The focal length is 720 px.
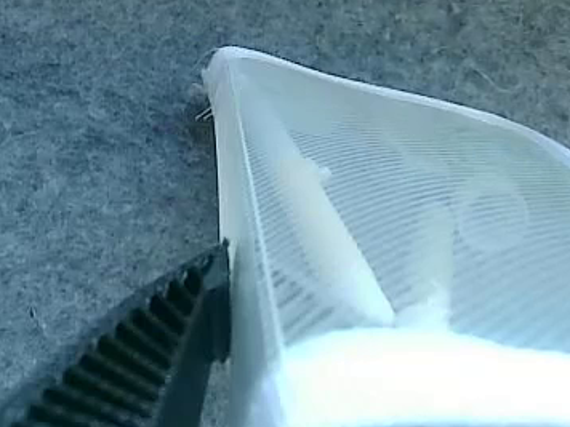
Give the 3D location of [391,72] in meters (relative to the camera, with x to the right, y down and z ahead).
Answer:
(0.043, -0.057, 0.294)

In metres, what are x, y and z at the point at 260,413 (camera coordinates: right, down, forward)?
(-0.003, 0.027, 0.099)

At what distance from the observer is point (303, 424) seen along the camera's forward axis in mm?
92

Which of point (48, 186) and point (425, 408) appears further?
point (48, 186)

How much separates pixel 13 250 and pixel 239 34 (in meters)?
0.120

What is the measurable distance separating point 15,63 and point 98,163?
52mm

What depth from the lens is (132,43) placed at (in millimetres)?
280

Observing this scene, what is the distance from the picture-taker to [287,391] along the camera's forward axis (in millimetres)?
100

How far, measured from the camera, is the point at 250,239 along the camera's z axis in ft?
0.486

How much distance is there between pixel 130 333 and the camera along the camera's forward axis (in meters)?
0.110

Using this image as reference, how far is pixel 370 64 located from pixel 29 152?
0.454ft

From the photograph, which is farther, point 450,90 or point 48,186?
point 450,90

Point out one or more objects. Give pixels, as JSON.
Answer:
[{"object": "slim white pen", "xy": [329, 234]}, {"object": "pouch", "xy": [463, 224]}]

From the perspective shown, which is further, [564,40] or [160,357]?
[564,40]

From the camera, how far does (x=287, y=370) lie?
0.343 feet

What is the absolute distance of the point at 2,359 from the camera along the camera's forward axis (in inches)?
9.76

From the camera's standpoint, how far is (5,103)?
0.881 feet

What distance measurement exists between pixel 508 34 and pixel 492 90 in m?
0.028
